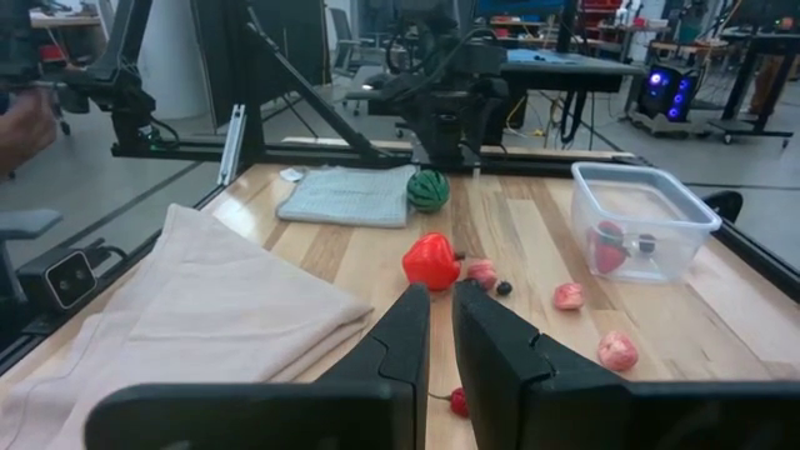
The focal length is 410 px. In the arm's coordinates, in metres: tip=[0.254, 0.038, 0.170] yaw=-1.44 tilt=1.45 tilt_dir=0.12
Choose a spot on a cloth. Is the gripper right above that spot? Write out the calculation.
Cloth: pixel (220, 316)
Spot straight below the gripper: below the image
Gap right in the image ~ -0.163 m
Gap up in the image ~ 0.200 m
Image right, in the arm's axes = (cos(yaw), sin(yaw)) = (cos(-1.44), sin(-1.44)) = (0.130, -0.991)
Image up, in the arm's axes = (-sin(yaw), cos(yaw)) = (0.991, 0.130)
Move = gap right * image right + gap up * image up = -0.163 * (0.130, -0.991) + 0.200 * (0.991, 0.130) = (0.177, 0.188) m
Goal = tip + move = (0.254, 0.038) + (0.177, 0.188) = (0.431, 0.226) m
Length of the move = sqrt(0.177**2 + 0.188**2) = 0.258 m
Lined up (within 0.02 m)? 0.258 >= 0.02, so no
